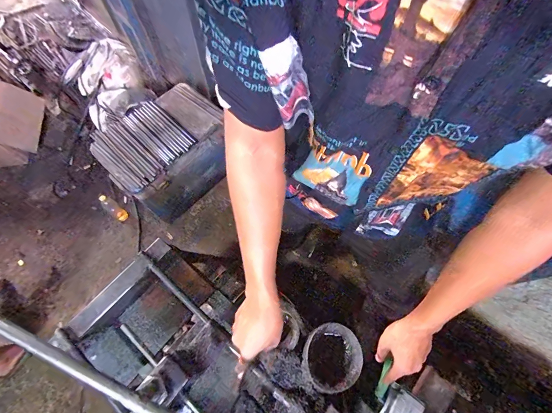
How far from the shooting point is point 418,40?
19.8 centimetres

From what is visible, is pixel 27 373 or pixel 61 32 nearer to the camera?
pixel 27 373

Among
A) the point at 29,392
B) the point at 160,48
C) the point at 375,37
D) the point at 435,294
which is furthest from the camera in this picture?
the point at 160,48

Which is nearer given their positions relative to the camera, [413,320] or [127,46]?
[413,320]

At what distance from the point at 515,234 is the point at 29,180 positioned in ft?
6.116

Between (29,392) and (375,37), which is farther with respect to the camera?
(29,392)

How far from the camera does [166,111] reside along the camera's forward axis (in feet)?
3.952

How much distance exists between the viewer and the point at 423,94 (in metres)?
0.239

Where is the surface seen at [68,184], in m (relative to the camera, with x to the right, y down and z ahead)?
(-1.075, -0.112, 1.515)

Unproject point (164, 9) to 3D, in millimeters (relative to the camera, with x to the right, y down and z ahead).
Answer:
(-543, -959, 1429)

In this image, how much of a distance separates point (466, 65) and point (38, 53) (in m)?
2.355

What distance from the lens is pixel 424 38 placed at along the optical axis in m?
0.196

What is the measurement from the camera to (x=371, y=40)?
0.673 ft

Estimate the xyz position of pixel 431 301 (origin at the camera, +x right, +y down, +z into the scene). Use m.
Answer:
(0.245, 0.149, 0.461)

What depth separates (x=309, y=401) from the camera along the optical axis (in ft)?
1.777

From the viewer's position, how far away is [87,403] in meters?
1.142

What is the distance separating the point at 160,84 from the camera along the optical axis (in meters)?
1.495

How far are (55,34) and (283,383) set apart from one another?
2.419m

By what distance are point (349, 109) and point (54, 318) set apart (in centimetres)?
149.2

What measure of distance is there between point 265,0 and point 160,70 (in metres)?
1.506

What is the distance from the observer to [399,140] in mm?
291

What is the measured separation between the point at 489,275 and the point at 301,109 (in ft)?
1.110

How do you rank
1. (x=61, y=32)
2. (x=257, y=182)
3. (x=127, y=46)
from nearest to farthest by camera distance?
(x=257, y=182)
(x=127, y=46)
(x=61, y=32)
